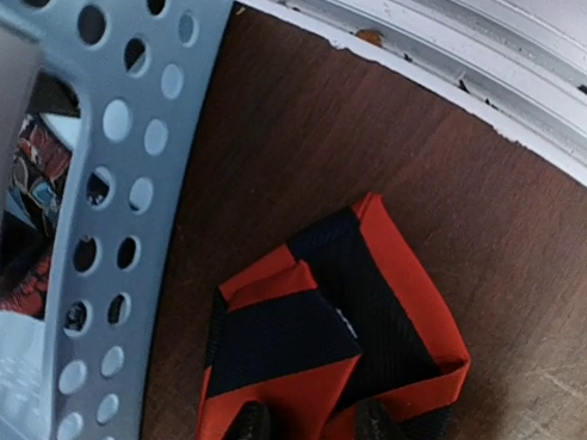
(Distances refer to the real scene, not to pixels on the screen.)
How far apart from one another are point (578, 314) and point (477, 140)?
0.172 ft

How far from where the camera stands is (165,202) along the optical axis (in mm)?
105

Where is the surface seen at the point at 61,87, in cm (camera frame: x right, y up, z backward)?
(-7.8, 4.3, -11.6)

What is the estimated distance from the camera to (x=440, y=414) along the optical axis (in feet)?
0.292

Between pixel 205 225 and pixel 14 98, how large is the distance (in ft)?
0.244

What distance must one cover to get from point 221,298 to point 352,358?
0.039 metres

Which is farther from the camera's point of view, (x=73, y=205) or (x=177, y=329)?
(x=177, y=329)

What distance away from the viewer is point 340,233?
0.327 feet

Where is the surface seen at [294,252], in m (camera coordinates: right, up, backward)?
(0.000, -0.008, -0.103)

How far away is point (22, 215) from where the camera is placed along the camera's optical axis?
126mm

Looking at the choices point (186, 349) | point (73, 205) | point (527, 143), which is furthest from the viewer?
point (186, 349)

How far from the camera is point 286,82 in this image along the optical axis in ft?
0.357

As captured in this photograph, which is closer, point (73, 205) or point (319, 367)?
point (73, 205)

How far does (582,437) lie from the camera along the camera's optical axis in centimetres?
8.0

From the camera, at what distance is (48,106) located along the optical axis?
12.3 cm

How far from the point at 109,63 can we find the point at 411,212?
0.077 m

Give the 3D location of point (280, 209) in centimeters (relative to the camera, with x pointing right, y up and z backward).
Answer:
(-0.3, 0.3, -10.7)

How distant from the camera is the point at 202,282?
0.112 m

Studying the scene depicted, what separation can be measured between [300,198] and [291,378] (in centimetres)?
4.7

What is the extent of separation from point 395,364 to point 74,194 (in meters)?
0.081

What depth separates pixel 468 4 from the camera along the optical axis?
0.142 m

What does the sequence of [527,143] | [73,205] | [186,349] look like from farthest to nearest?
[186,349]
[527,143]
[73,205]

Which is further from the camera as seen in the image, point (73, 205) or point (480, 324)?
point (480, 324)
